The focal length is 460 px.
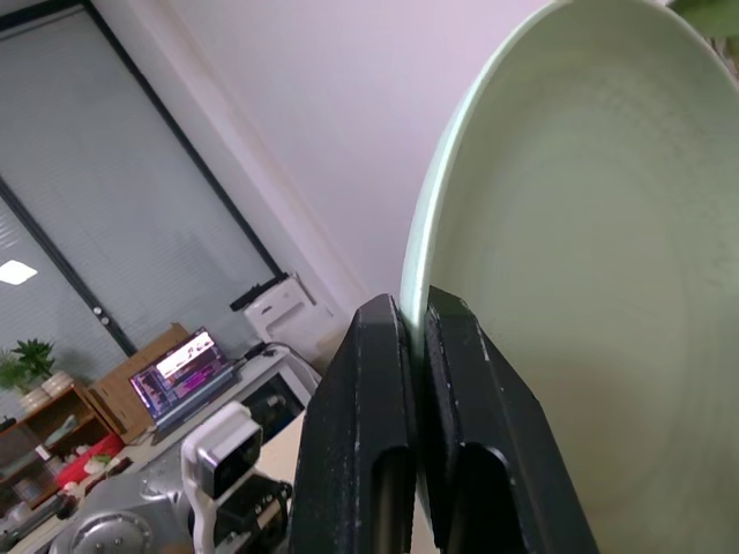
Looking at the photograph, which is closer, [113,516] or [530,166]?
[530,166]

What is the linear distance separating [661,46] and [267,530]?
343 mm

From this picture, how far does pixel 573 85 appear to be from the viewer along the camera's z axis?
0.442 ft

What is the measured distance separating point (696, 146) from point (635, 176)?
30mm

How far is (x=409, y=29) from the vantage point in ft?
2.967

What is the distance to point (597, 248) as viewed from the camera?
0.474 feet

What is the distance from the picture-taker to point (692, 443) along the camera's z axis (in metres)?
0.153

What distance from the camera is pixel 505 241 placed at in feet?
0.403

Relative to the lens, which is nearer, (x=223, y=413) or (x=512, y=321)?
(x=512, y=321)

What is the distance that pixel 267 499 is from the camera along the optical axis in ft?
1.060

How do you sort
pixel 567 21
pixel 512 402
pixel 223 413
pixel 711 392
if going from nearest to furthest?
1. pixel 512 402
2. pixel 567 21
3. pixel 711 392
4. pixel 223 413

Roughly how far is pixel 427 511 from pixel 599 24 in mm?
132

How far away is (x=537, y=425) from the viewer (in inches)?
2.50

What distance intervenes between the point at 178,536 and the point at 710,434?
321 mm

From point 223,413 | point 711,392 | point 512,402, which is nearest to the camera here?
point 512,402

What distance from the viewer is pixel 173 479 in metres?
0.314

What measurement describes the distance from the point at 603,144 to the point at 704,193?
0.181 ft

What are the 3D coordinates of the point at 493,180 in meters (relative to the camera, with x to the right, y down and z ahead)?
(0.034, -0.025, 0.120)

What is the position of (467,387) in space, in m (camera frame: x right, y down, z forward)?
(0.015, 0.016, 0.066)

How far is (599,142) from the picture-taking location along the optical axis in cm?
14.7

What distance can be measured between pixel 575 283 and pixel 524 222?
27mm

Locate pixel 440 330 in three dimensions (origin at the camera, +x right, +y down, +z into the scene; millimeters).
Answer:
(12, 9, 74)

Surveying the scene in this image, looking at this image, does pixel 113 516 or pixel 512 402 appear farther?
pixel 113 516
